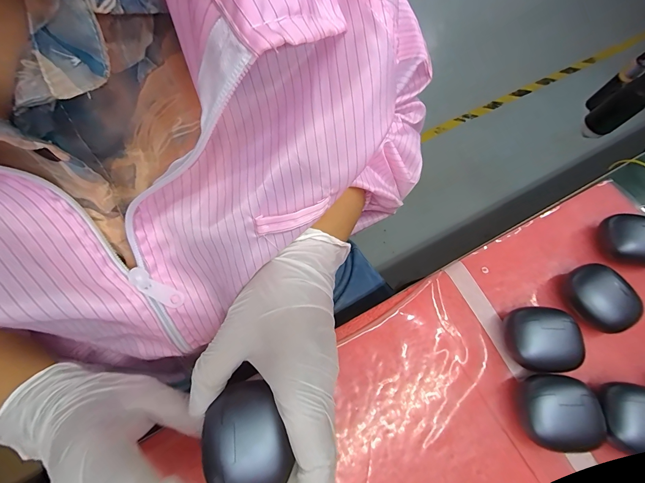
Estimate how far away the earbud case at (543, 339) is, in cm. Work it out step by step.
Edges: (504, 339), (583, 339)
True size ≈ 6.5 cm
Size in the image = 583 − 504 = 79 px
Focal length ≈ 310 px
Depth = focal length × true size ÷ size in the image = 310 × 6.5 ÷ 79 = 25.5 cm
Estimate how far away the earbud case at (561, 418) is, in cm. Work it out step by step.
Edges: (518, 414), (603, 414)
True size ≈ 6.4 cm
Size in the image = 603 − 518 = 85 px
Depth = focal length × true size ÷ size in the image = 310 × 6.4 ÷ 85 = 23.3 cm
